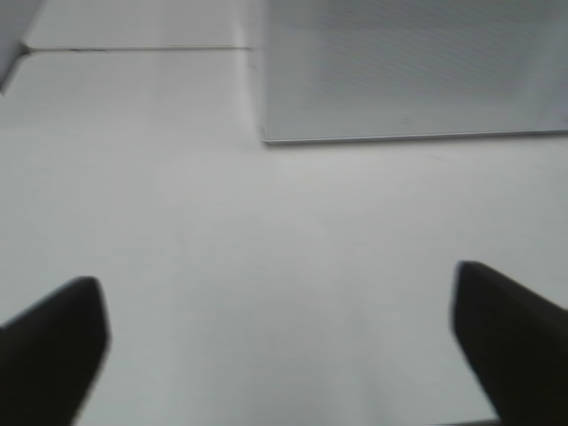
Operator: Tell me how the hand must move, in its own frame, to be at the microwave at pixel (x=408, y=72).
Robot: The move is 140 millimeters to the right, 27 millimeters up and 380 millimeters forward.
